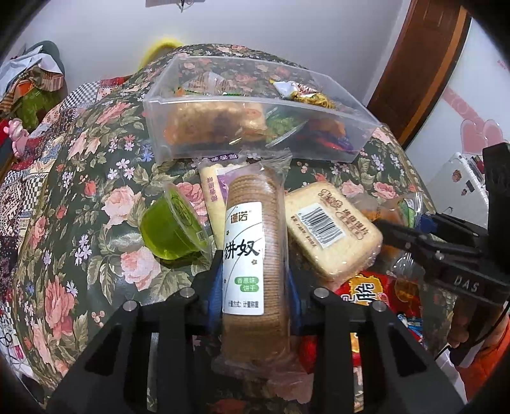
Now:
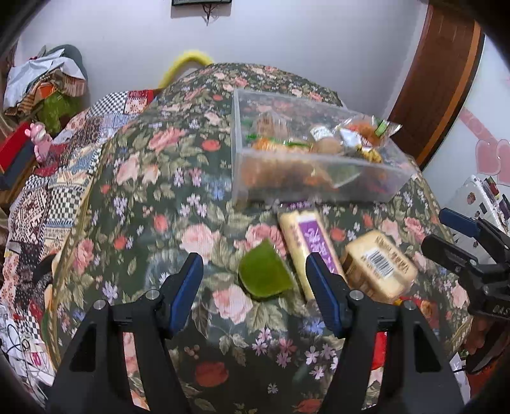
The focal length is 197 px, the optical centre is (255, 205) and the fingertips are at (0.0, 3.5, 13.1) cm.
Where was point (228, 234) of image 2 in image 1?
[148, 194]
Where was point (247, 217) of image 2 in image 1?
[171, 177]
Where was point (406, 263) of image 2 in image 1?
[364, 225]
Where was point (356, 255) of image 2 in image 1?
[287, 214]
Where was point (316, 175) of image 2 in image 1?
[248, 125]
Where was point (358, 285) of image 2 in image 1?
[294, 257]
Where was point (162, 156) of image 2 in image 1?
[104, 128]
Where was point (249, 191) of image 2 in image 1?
[172, 148]
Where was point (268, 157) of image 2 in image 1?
[181, 105]
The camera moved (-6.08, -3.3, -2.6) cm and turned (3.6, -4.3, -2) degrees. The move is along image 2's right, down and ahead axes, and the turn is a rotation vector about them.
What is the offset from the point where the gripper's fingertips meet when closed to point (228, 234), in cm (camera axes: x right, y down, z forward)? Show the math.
Same point in image 1: (148, 194)
Lens distortion: too large to triangulate
Estimated depth ≈ 19.9 cm
Right of the camera = (x - centre x) · depth / focal length = (228 - 255) · 19.9 / 197 = -2.7 cm
Down from the camera = (y - centre y) · depth / focal length = (234 - 205) · 19.9 / 197 = 2.9 cm
Offset = (right, down, depth) - fingertips = (-2.7, 2.9, 19.9) - (0.0, 3.5, 13.1) = (-2.7, -0.6, 6.8) cm
Would closing now pinch that exact spot? no
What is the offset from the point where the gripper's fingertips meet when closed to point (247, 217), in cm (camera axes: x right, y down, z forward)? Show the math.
Same point in image 1: (171, 177)
Lens distortion: too large to triangulate
Estimated depth ≈ 21.4 cm
Right of the camera = (x - centre x) · depth / focal length = (247 - 255) · 21.4 / 197 = -0.9 cm
Down from the camera = (y - centre y) · depth / focal length = (217 - 205) · 21.4 / 197 = 1.3 cm
Offset = (right, down, depth) - fingertips = (-0.9, 1.3, 21.4) - (0.0, 3.5, 13.1) = (-0.9, -2.2, 8.3) cm
Would closing now pinch that exact spot? no
